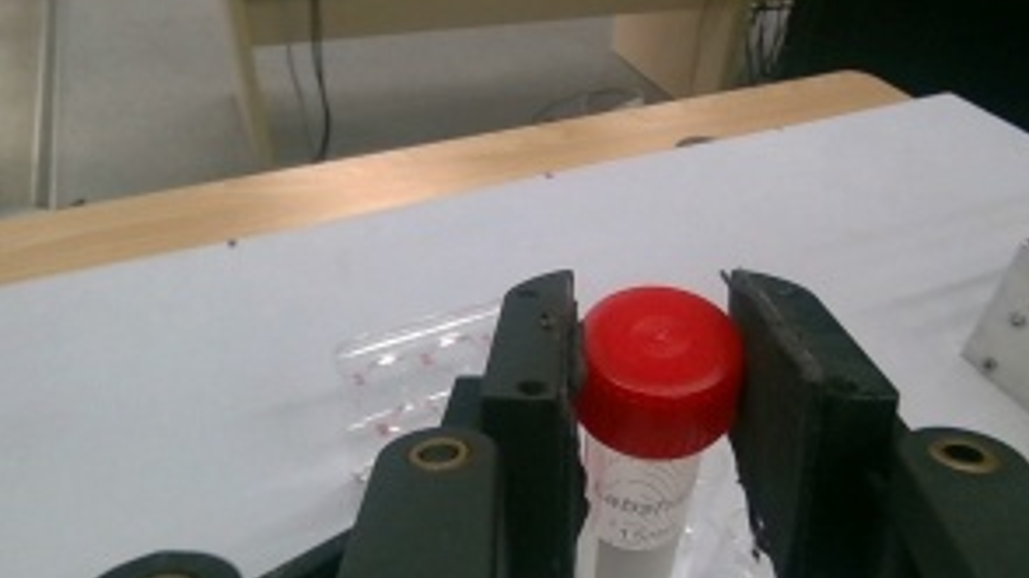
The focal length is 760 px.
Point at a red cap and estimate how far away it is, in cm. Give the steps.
Position in the image: (663, 352)
Edges: (586, 373), (740, 373)
Apparent size = 740 - 586 = 154 px
Physical size ≈ 2.0 cm
Distance from the camera = focal length · physical size / apparent size = 760 · 2.0 / 154 = 9.9 cm
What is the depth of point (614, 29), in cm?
240.1
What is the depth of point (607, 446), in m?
0.102
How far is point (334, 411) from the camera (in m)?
0.337
